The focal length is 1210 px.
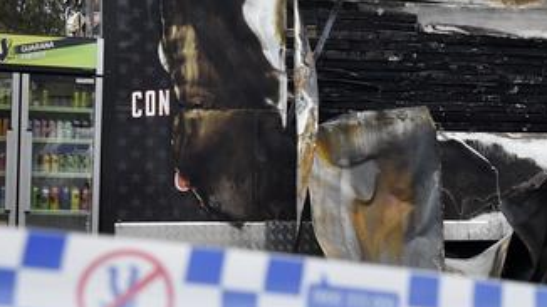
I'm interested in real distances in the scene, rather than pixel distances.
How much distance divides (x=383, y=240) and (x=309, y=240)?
21.0 inches

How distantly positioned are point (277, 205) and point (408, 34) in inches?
62.4

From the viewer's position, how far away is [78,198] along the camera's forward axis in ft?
32.4

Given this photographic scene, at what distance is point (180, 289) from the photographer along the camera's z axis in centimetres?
307

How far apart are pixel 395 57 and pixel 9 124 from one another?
3.25 metres

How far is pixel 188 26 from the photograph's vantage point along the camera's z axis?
339 inches

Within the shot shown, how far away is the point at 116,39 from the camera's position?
8561 millimetres

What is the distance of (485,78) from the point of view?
9041 mm

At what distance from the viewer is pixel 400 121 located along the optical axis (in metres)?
8.65

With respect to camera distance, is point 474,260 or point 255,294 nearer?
point 255,294

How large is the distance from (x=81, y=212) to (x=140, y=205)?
1293mm

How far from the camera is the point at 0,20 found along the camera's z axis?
128 ft

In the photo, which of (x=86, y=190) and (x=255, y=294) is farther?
(x=86, y=190)

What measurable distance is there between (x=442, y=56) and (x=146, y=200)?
242 centimetres

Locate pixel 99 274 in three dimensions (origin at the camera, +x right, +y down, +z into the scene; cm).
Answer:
(-43, 30, 299)

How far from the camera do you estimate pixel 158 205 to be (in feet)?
28.2

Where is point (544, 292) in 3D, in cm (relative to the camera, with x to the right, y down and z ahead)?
(79, 41, 356)

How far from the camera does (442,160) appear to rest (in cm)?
889

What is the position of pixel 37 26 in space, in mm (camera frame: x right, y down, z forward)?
(-7664, -4144, 39206)

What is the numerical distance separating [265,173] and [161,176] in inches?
29.6

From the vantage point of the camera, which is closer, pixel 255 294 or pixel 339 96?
pixel 255 294
